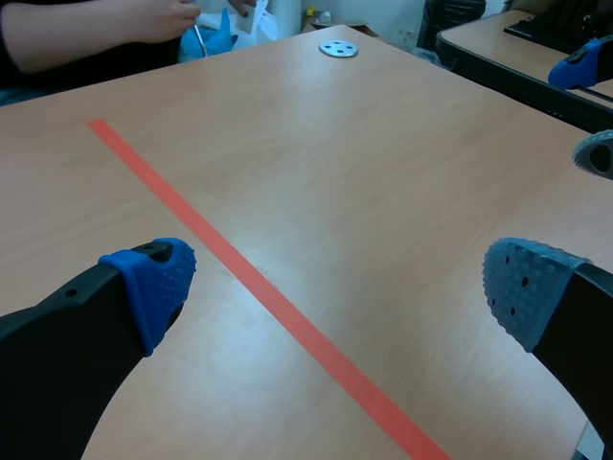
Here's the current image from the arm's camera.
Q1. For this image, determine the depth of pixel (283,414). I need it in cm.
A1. 26 cm

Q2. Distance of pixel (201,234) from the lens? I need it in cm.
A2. 37 cm

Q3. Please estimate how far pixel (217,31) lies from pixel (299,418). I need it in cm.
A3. 191 cm

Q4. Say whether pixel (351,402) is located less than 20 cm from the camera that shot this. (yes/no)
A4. no

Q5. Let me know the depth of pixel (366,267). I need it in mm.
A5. 365 mm

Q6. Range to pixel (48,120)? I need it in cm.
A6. 48 cm

